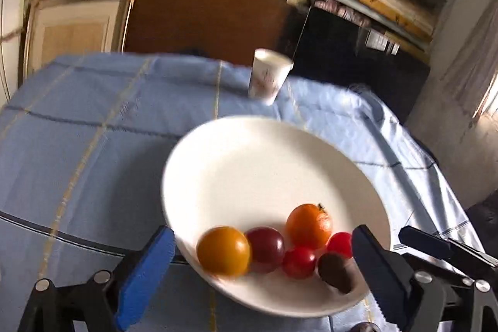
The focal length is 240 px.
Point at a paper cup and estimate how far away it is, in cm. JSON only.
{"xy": [271, 69], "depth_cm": 38.3}
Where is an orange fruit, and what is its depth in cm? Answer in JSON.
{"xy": [309, 224], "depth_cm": 20.5}
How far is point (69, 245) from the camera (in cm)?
15.2
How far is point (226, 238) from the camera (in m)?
0.154
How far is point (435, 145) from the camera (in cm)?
130.2
